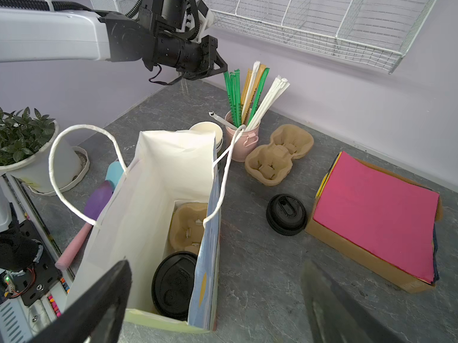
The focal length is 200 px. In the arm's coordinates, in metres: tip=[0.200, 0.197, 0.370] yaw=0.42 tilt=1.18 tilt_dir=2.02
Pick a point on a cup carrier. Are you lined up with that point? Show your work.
Cup carrier: at (188, 227)
Going straight down, the gripper lands at: (227, 324)
Gap right in the image ≈ -0.081 m
Gap up in the image ≈ 0.167 m
Image right, in the arm's axes = (cos(yaw), sin(yaw)) = (cos(0.42), sin(0.42)) = (0.913, 0.408)
Image up, in the arm's axes = (-sin(yaw), cos(yaw)) = (-0.408, 0.913)
Move = gap right × image right + gap up × image up = -0.081 × (0.913, 0.408) + 0.167 × (-0.408, 0.913) = (-0.142, 0.119) m
New position = tip + move = (0.200, 0.197) + (-0.142, 0.119) = (0.058, 0.316) m
Length of the move = √((-0.142)² + 0.119²) = 0.185 m
Lined up (within 0.02 m)? 0.185 ≥ 0.02, so no
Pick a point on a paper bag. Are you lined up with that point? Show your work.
Paper bag: at (167, 171)
Going straight down, the gripper lands at: (227, 324)
Gap right in the image ≈ -0.094 m
Gap up in the image ≈ 0.195 m
Image right, in the arm's axes = (cos(yaw), sin(yaw)) = (cos(0.42), sin(0.42)) = (0.913, 0.408)
Image up, in the arm's axes = (-sin(yaw), cos(yaw)) = (-0.408, 0.913)
Move = gap right × image right + gap up × image up = -0.094 × (0.913, 0.408) + 0.195 × (-0.408, 0.913) = (-0.165, 0.140) m
New position = tip + move = (0.200, 0.197) + (-0.165, 0.140) = (0.035, 0.337) m
Length of the move = √((-0.165)² + 0.140²) = 0.216 m
Lined up (within 0.02 m)? 0.216 ≥ 0.02, so no
